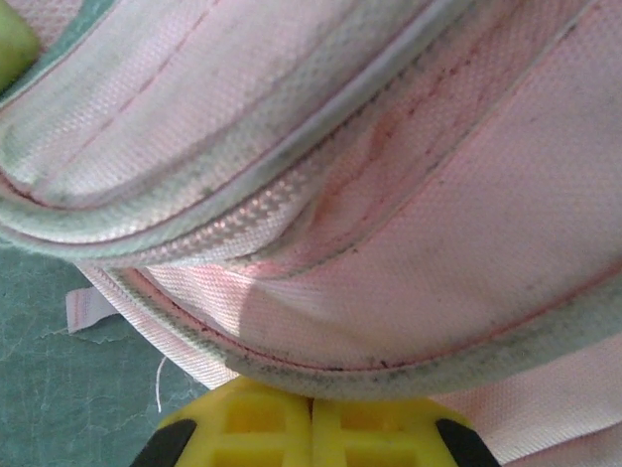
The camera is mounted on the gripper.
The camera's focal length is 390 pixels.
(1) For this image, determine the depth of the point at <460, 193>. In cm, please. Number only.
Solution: 7.5
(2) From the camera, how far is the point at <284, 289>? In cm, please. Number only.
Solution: 8.5
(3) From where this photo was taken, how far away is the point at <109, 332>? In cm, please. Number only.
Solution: 23.7
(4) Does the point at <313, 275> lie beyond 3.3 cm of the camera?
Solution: yes
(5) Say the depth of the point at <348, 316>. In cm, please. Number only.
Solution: 8.1
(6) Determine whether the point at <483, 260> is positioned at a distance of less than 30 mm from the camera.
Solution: no
